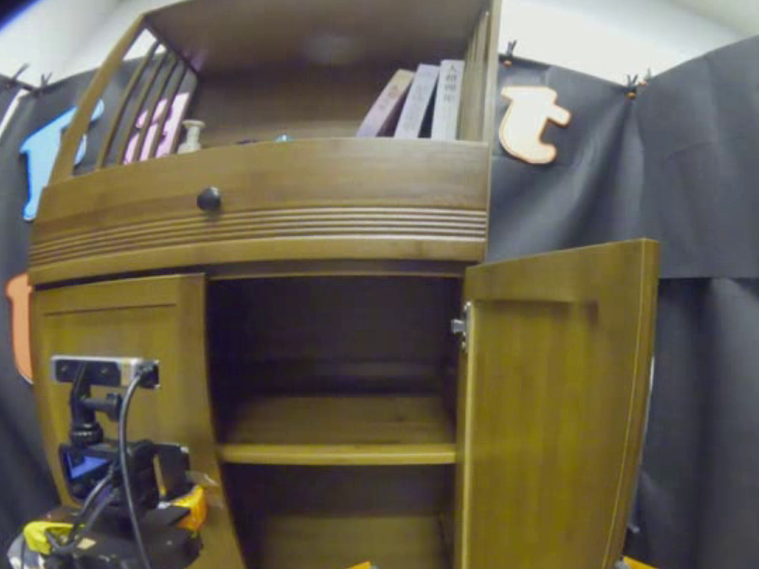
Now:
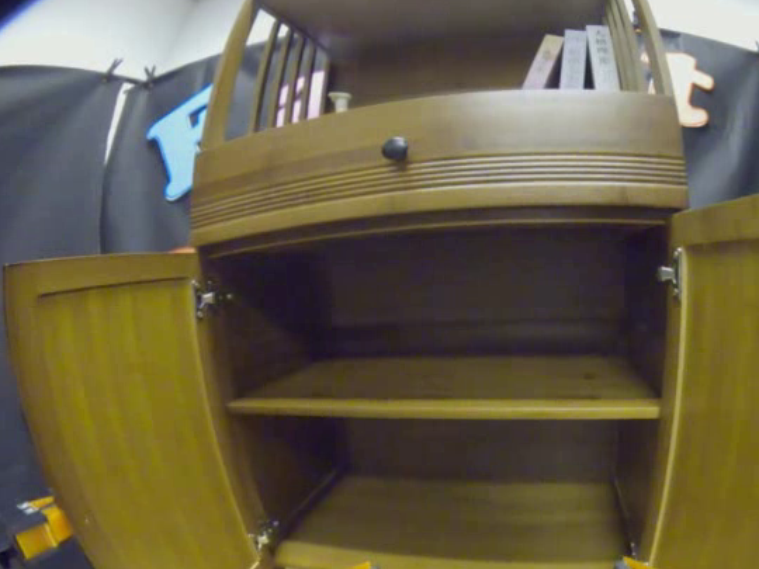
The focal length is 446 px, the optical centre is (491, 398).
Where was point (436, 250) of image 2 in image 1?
[263, 288]
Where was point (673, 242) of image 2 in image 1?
[464, 295]
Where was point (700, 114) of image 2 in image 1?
[548, 150]
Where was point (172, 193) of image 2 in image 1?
[28, 214]
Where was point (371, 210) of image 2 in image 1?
[183, 260]
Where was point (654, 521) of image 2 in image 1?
[460, 559]
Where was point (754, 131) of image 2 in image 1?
[602, 166]
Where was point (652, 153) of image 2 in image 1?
[457, 205]
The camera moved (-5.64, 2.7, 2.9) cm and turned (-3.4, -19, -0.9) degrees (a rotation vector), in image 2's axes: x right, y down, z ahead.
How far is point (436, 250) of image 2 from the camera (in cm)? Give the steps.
Match in image 1: (263, 288)
Lens distortion: too large to triangulate
Estimated depth ≈ 74.9 cm
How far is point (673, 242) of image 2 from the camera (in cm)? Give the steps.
Match in image 1: (464, 295)
Lens distortion: too large to triangulate
Estimated depth ≈ 37.4 cm
